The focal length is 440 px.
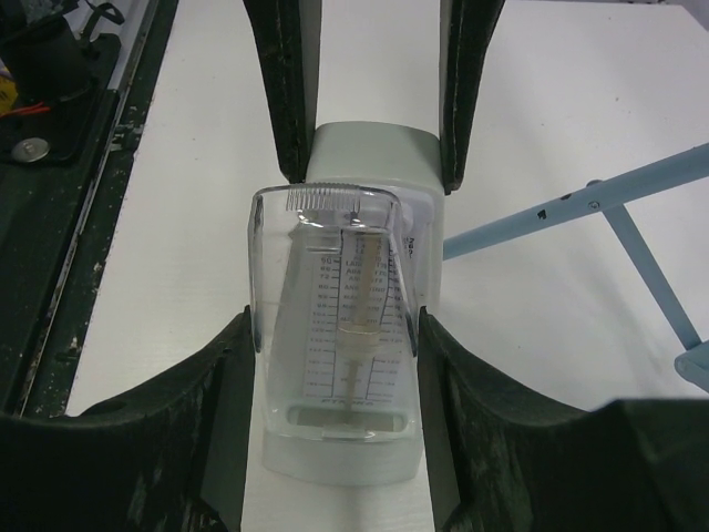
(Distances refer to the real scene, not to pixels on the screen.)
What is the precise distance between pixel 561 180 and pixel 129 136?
1.348ft

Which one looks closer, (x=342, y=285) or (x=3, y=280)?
(x=342, y=285)

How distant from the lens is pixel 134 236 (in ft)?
1.107

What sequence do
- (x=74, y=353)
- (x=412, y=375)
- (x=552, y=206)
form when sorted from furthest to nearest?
(x=74, y=353), (x=552, y=206), (x=412, y=375)

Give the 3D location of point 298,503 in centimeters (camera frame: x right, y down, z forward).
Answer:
(-3.3, 13.3, 24.5)

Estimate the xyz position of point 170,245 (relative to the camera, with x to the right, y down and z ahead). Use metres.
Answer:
(-0.145, -0.018, 0.335)

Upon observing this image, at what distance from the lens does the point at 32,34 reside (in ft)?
1.166

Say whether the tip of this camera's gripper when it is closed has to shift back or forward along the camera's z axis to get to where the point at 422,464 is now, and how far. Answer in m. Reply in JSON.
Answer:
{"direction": "forward", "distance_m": 0.111}

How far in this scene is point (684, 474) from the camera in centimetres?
3.2

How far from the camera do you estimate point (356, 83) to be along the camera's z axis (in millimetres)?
465

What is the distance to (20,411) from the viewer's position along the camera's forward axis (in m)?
0.270

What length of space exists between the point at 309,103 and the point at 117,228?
0.941ft

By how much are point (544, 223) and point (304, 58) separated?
0.559 ft

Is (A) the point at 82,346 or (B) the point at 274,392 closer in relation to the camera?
(B) the point at 274,392

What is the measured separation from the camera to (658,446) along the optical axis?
35 millimetres

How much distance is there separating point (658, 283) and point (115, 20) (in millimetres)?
586

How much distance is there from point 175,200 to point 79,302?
107 mm

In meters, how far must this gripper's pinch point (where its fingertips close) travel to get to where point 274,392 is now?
0.034

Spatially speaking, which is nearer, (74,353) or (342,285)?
(342,285)

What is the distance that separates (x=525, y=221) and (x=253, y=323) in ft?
0.546

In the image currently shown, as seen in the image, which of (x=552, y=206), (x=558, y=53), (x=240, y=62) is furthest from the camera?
(x=558, y=53)

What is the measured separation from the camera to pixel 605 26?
0.578m

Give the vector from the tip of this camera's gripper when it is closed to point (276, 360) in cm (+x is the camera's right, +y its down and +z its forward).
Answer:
(-2.1, 1.1, -0.6)

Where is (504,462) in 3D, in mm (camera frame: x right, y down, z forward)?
(21, 27, 60)

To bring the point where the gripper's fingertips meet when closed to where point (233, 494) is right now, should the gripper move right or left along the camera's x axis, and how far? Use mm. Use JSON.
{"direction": "left", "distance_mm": 25}

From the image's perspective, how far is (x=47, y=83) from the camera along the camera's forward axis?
38.7 cm

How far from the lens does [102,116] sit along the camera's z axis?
0.410 metres
